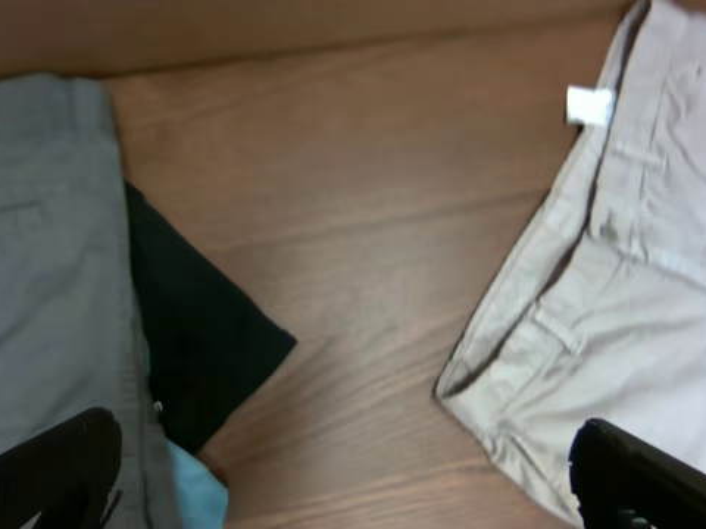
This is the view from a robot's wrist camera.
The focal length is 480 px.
**Turning the image 90 degrees counterclockwise, in which half would the beige fabric near x=662, y=344 land, top or bottom?**
Top

**To slide the black garment near x=218, y=344 away from the centre of the photo, which side of it should you push on, left or right?**
Right

**Facing the lens head-on, would the beige fabric near x=662, y=344 be off to your left or right?**
Left

